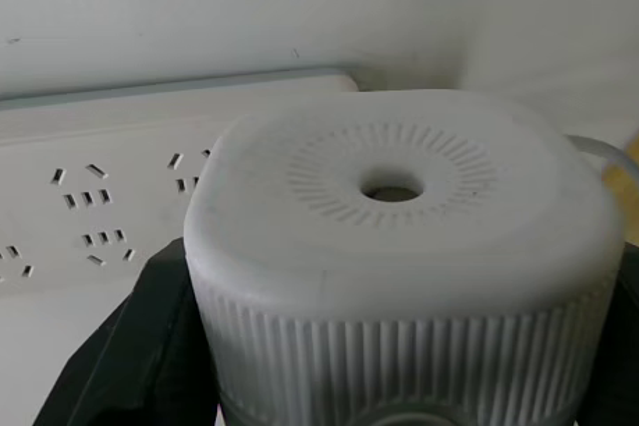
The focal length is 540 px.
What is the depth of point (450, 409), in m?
0.066
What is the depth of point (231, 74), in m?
0.202
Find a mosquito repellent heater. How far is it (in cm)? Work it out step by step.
Pixel: (404, 256)
Opposite edges: (200, 310), (609, 296)
Size in the image = sqrt((609 - 200)^2 + (310 - 296)^2) = 409 px
Actual size ≈ 5.1 cm
Depth = focal length * actual size / size in the image = 540 * 5.1 / 409 = 6.7 cm
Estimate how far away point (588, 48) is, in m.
0.236
